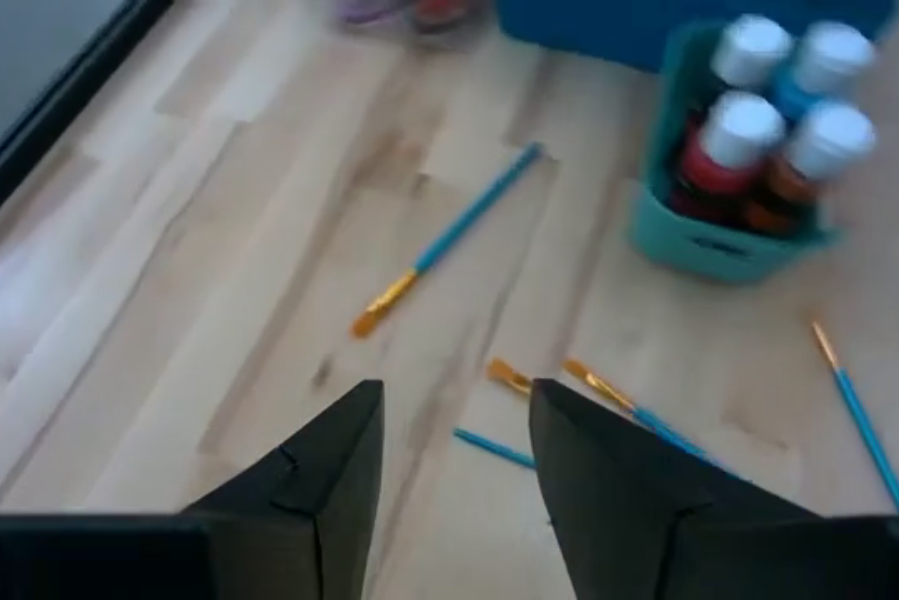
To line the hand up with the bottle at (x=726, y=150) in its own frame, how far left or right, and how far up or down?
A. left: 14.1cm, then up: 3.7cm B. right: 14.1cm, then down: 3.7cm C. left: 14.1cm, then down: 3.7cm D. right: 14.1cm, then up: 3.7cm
D
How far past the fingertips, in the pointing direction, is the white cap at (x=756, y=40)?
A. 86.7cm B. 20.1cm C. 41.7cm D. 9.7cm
B
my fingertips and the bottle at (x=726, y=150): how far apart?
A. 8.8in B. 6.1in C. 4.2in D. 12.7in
A
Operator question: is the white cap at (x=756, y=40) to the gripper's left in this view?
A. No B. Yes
A
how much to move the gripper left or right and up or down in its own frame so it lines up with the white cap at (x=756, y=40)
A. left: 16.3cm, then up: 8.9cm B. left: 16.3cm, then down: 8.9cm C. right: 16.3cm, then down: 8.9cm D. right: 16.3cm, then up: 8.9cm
D
